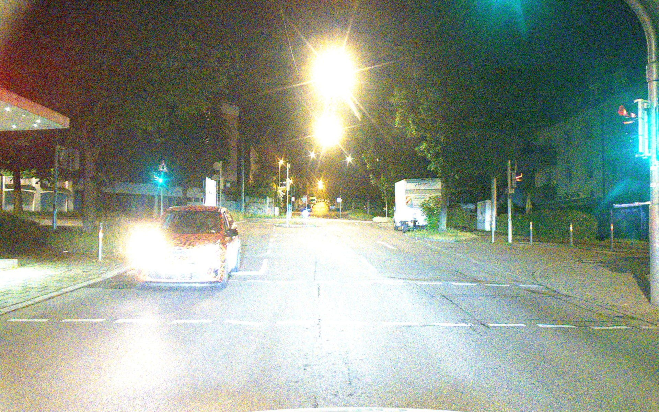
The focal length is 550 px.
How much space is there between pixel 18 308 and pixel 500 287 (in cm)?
838

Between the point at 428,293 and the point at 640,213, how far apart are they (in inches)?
1108

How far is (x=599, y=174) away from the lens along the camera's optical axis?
123 ft

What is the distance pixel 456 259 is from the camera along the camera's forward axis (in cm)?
1677

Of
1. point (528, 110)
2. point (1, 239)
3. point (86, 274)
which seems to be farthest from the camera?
point (528, 110)

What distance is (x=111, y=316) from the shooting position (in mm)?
7710

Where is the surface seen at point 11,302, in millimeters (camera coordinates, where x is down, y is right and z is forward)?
(1430, -4872, 8344)

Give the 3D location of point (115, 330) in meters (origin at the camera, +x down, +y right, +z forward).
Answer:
(1.49, -2.69, 6.79)

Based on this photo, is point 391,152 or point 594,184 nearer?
point 594,184

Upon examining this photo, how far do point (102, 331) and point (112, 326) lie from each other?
293mm

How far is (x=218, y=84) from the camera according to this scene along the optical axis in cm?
2221

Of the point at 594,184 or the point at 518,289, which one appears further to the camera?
the point at 594,184

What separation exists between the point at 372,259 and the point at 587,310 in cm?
824

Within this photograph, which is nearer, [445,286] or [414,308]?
[414,308]

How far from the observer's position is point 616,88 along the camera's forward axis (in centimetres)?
3661

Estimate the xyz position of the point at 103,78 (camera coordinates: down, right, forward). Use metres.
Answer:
(-3.85, -7.50, 17.95)

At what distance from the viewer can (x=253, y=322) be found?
736cm

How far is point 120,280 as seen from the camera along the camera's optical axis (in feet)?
37.6

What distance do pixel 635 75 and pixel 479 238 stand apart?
18.0 metres

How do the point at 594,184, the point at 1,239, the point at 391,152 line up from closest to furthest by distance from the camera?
the point at 1,239 → the point at 594,184 → the point at 391,152

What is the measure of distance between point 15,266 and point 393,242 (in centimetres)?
1579

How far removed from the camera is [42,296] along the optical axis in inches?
355

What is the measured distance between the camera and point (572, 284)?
1125 centimetres
